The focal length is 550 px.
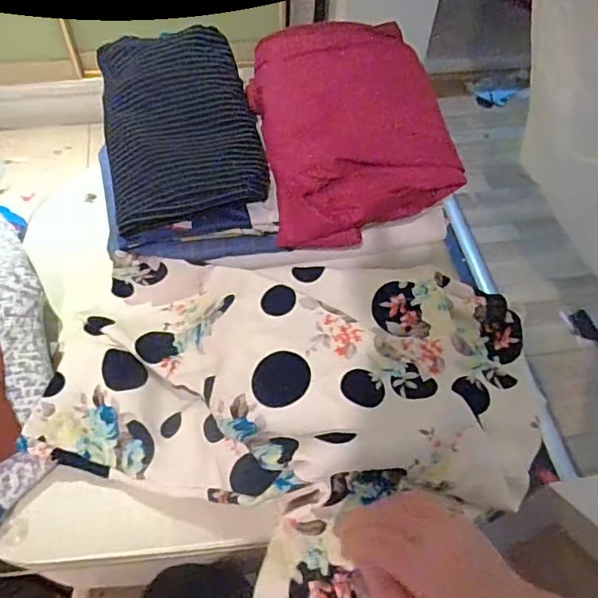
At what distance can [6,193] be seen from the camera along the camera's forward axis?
1450 millimetres

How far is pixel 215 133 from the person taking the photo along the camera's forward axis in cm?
58.8

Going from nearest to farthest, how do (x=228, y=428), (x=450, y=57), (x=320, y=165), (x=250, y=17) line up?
(x=228, y=428), (x=320, y=165), (x=250, y=17), (x=450, y=57)

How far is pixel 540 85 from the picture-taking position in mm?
758

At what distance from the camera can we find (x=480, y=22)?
150.3 centimetres

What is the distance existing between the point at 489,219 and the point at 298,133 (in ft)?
3.139

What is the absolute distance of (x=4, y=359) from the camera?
561mm

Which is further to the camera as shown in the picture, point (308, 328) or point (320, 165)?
point (320, 165)

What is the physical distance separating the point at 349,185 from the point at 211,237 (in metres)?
0.160

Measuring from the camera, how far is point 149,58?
0.594 metres

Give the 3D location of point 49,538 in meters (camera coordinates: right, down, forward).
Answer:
(-0.237, 0.227, 0.525)

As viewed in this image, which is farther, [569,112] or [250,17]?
[250,17]

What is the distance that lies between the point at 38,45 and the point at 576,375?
1.737 meters

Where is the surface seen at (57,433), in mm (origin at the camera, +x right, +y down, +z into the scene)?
(-234, 131, 536)

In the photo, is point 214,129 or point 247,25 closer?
point 214,129

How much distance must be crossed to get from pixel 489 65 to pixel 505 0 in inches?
6.73

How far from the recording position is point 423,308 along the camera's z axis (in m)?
0.503

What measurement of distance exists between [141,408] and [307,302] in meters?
0.201

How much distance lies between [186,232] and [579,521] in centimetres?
60.2

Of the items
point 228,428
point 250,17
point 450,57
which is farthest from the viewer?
point 450,57

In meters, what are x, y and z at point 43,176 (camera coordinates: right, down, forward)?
(-0.706, -0.339, 1.529)

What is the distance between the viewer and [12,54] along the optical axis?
5.457 ft

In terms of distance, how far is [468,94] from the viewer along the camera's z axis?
64.15 inches
